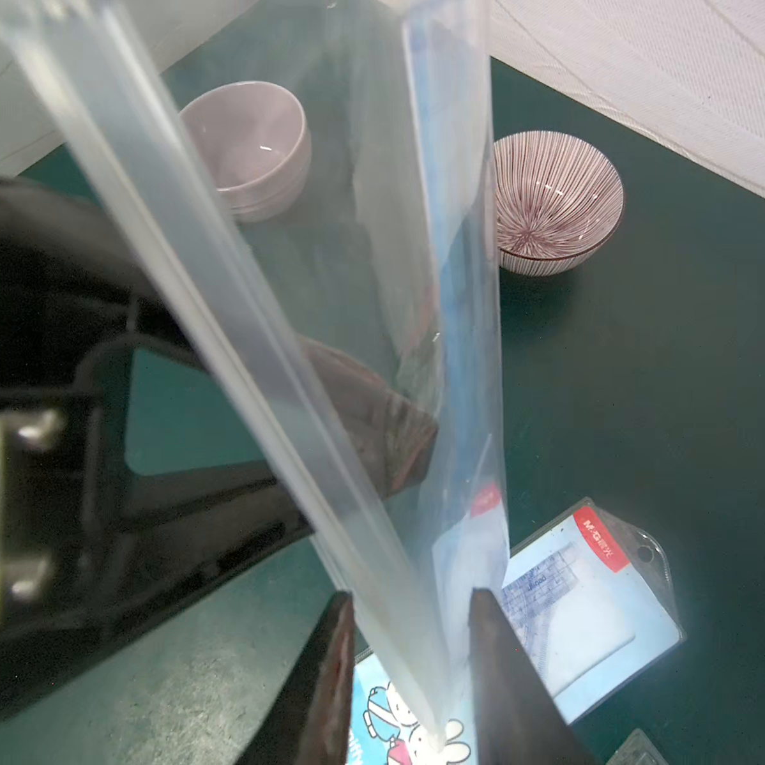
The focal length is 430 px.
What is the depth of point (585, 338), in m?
0.331
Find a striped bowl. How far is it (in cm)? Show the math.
Position in the image: (557, 181)
Endpoints: (496, 204), (623, 201)
Apparent size = √((623 - 496)² + (204 - 201)²) = 127 px
Actual size ≈ 9.5 cm
Distance from the camera = focal length · actual size / apparent size = 430 · 9.5 / 127 = 32.2 cm
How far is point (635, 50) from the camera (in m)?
0.394
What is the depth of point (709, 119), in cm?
38.6
